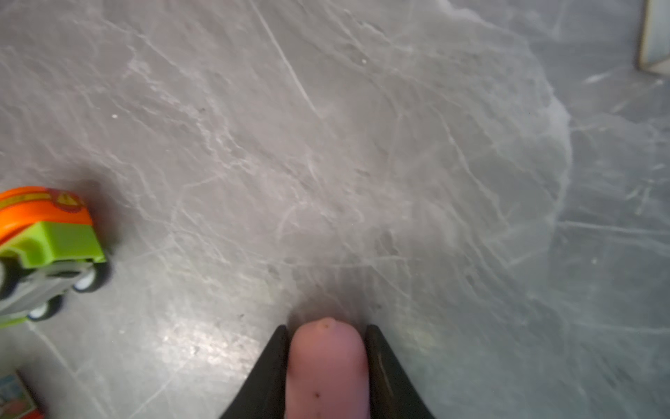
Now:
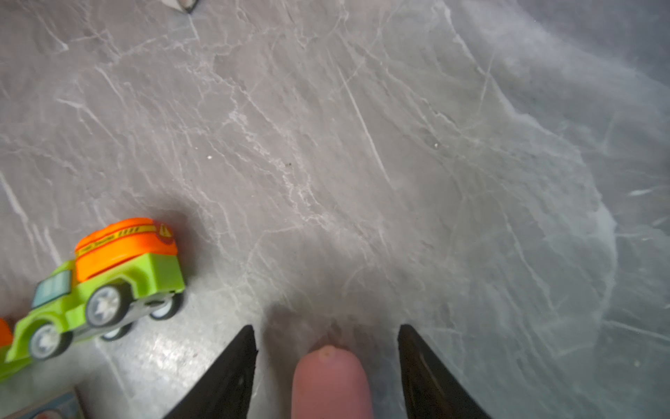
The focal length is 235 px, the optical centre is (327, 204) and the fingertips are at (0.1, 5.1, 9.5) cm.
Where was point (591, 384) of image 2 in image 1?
[546, 289]
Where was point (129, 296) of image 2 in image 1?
[17, 267]
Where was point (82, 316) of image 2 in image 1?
out of view
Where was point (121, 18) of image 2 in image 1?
out of view
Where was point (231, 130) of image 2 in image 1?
[133, 82]
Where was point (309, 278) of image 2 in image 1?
[239, 227]
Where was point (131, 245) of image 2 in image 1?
[18, 215]
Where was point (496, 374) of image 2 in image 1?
[445, 293]
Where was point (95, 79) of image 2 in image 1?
out of view
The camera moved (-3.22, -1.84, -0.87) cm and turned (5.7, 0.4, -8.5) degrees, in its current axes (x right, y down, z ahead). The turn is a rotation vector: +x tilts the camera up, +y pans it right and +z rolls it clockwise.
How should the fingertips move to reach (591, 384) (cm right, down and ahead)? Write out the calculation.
Match in image 1: (546, 289)
Lens distortion: small
Without the rotation = (546, 289) rotated by (-5.7, -0.4, 8.5) degrees = (536, 349)
Disparity in x = 536 - 591 = -55 px
Pixels from centre = 536 - 327 = 209 px
Depth = (focal length * move right - pixels from centre * move ahead) / disparity = (235 * (-3.22) - 209 * (-0.87)) / (-55) = (-756.7 - (-181.83)) / (-55) = -574.87 / (-55) = 10.5 cm
Right of the camera: about 11.8 cm
Down from the camera: about 7.5 cm
From the fingertips = (right, down, depth) - fingertips = (11.8, 7.5, 10.5) - (0.1, 5.1, 9.5) = (11.7, 2.4, 1.0) cm
Between the fingers? no
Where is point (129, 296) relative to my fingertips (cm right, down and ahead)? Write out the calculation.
Match in image 1: (17, 267)
Lens distortion: small
Without the rotation = (17, 267) rotated by (-5.7, -0.4, 8.5) degrees = (-2, 245)
Disparity in x = -2 - 129 = -131 px
Pixels from centre = -2 - 327 = -329 px
Depth = (focal length * move right - pixels from centre * move ahead) / disparity = (235 * (-3.22) - (-329) * (-0.87)) / (-131) = (-756.7 - 286.23) / (-131) = -1042.93 / (-131) = 8.0 cm
Right of the camera: about -6.8 cm
Down from the camera: about 2.9 cm
From the fingertips = (right, down, depth) - fingertips = (-6.8, 2.9, 8.0) - (0.1, 5.1, 9.5) = (-6.9, -2.2, -1.5) cm
Between the fingers? no
